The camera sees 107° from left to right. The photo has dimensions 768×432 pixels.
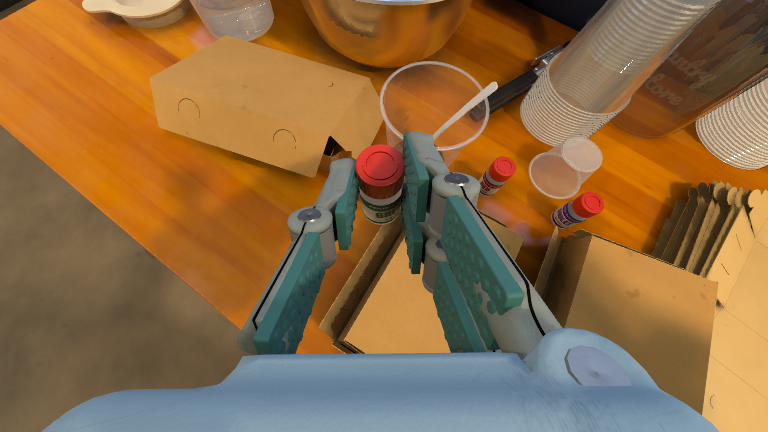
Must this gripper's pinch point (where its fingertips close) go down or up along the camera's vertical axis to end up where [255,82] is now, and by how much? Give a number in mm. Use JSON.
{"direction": "up", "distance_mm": 118}

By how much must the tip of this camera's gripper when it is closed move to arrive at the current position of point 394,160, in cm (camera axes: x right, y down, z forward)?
(0.6, -1.4, -0.2)

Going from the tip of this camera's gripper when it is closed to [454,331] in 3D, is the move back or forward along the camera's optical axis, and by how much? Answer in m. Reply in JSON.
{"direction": "back", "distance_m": 0.046}

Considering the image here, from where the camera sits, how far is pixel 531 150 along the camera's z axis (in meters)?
0.350

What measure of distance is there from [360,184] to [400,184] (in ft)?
0.061

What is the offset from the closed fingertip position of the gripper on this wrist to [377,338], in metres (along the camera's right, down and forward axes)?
(-0.004, 0.106, 0.093)

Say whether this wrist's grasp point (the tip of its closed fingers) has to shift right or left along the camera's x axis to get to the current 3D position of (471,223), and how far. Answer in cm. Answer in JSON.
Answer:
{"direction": "right", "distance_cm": 2.3}

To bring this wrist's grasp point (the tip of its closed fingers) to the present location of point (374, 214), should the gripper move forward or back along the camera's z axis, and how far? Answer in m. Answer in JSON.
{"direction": "forward", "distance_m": 0.025}

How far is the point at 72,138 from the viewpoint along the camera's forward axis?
1.068 feet

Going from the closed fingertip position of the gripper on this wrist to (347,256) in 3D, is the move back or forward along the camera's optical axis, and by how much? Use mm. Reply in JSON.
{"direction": "forward", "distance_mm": 164}

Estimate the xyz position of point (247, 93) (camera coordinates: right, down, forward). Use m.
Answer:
(-0.125, -0.112, 0.263)

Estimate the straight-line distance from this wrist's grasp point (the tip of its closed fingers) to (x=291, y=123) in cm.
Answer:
15.7

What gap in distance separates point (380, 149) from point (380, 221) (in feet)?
0.154

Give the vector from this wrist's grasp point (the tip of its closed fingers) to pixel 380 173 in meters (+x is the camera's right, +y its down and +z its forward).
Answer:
(0.000, -0.008, -0.003)

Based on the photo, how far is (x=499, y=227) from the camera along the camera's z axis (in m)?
0.259

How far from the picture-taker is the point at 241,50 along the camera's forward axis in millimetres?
308

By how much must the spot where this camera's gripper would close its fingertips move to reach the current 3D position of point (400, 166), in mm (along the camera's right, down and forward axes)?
(9, -12, -2)

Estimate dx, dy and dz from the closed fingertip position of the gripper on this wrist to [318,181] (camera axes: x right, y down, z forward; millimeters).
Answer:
(-72, -28, 192)

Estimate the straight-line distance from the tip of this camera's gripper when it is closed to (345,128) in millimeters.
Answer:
152
